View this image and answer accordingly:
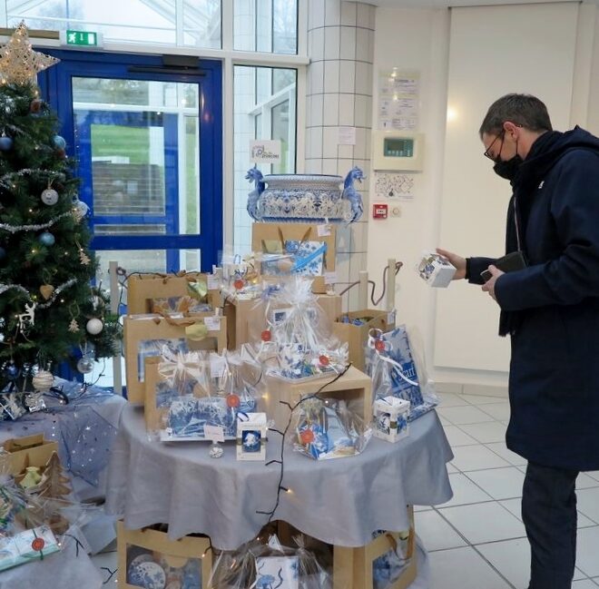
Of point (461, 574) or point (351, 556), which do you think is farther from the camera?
point (461, 574)

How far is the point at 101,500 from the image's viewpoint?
245cm

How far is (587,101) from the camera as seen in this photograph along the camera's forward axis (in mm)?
3760

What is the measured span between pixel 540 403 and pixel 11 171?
1.99 meters

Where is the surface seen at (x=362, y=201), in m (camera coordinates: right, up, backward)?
(0.42, 0.62, -3.92)

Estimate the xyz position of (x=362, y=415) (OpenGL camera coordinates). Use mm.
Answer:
(179, -343, -1679)

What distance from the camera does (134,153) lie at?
3.93 metres

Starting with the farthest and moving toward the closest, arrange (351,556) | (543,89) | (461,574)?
(543,89)
(461,574)
(351,556)

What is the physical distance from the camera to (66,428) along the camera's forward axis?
235 cm

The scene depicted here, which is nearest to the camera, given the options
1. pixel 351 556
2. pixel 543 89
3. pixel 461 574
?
pixel 351 556

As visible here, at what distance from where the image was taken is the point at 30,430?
2240mm

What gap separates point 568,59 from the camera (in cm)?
365

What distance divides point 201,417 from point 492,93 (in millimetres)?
3062

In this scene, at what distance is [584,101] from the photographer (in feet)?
12.3

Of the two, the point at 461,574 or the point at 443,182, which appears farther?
the point at 443,182

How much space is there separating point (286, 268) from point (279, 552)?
3.25 ft

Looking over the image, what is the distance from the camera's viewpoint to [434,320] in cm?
407

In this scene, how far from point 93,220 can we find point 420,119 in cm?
225

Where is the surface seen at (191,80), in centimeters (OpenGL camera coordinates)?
(-71, 141, -388)

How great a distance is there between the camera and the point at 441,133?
390cm

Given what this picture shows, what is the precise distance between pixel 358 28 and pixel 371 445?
296cm

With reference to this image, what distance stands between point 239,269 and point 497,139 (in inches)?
38.5

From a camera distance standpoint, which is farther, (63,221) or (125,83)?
(125,83)
